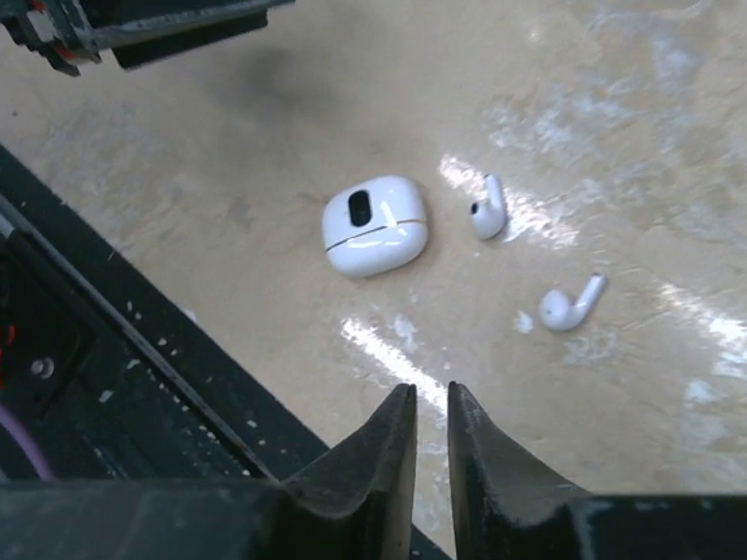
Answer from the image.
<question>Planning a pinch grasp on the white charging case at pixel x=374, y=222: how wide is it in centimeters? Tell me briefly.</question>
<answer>That'd be about 5 centimetres.</answer>
